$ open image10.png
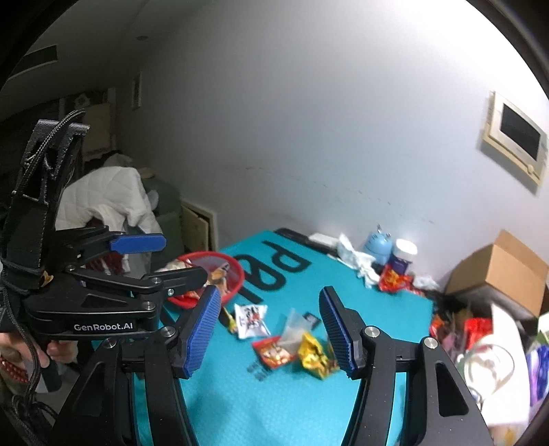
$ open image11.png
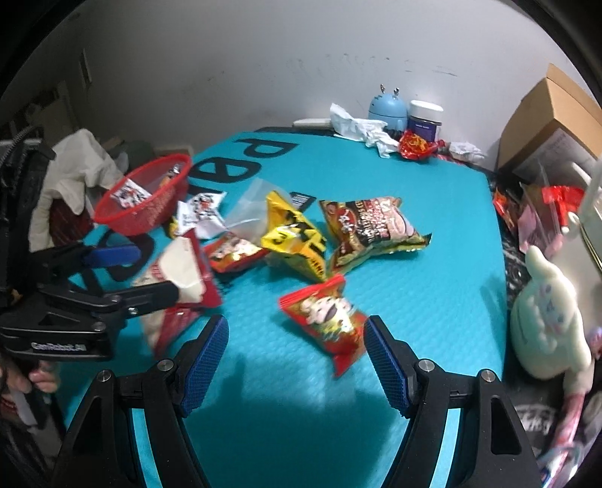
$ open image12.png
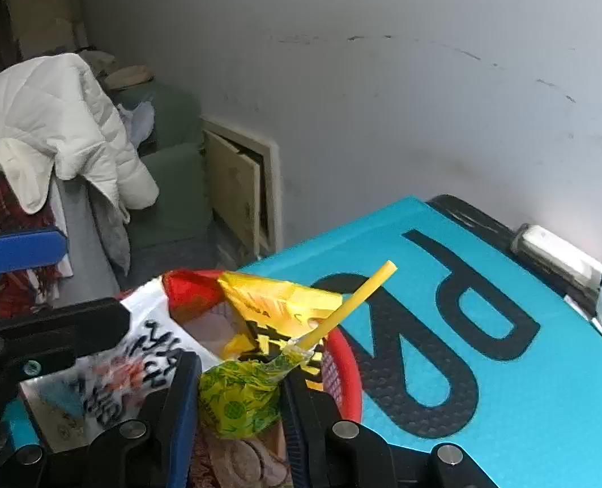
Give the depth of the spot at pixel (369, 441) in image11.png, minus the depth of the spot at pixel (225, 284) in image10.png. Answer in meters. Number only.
-0.314
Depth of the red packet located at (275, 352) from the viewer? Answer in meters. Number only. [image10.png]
0.308
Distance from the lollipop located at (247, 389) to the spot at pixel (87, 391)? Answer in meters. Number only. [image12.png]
0.077
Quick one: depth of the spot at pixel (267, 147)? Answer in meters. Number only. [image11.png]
0.438
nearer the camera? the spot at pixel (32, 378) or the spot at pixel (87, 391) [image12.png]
spot at pixel (32, 378)
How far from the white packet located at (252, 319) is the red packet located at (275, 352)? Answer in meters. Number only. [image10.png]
0.077
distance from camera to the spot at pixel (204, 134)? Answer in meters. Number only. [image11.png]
0.752
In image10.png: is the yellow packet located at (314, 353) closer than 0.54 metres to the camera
Yes
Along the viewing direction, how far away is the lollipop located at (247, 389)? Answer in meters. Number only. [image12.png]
0.097
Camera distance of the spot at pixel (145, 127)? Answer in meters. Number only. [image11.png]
0.919
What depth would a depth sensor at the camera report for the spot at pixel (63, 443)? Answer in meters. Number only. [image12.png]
0.106
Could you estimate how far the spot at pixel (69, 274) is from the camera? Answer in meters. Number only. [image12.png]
0.552
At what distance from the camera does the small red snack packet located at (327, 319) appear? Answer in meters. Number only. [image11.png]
0.138
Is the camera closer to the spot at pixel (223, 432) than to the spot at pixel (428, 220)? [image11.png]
Yes
